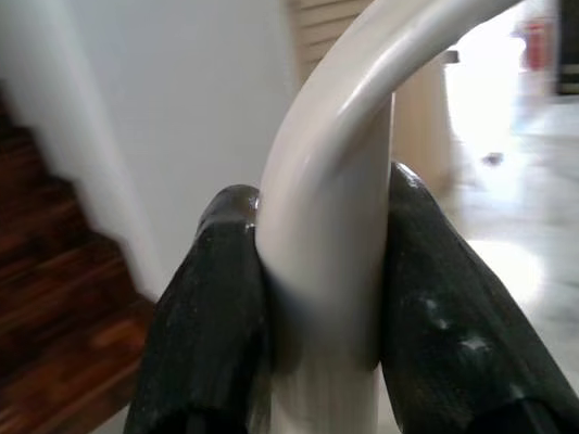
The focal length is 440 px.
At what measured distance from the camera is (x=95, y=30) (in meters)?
0.844

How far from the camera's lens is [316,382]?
2.98 inches

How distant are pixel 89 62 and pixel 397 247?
937 millimetres

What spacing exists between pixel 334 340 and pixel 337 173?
29 millimetres

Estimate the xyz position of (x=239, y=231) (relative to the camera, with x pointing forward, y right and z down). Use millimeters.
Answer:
(69, -8, 2)

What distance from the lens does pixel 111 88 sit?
0.875 meters

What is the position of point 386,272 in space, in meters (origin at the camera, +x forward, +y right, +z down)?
(0.067, 0.014, 0.008)

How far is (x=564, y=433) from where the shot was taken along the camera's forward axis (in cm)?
8.2

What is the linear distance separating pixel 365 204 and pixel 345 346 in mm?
26

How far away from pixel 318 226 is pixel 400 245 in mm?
13

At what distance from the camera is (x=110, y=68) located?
0.869 meters

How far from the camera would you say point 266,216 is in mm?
65

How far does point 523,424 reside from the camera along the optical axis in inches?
3.24

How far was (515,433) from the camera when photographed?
8.3 centimetres

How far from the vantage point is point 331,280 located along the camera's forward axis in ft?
0.212

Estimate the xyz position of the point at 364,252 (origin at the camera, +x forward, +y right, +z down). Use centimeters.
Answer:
(6.3, 1.0, 0.5)

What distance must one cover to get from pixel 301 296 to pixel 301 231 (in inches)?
0.46
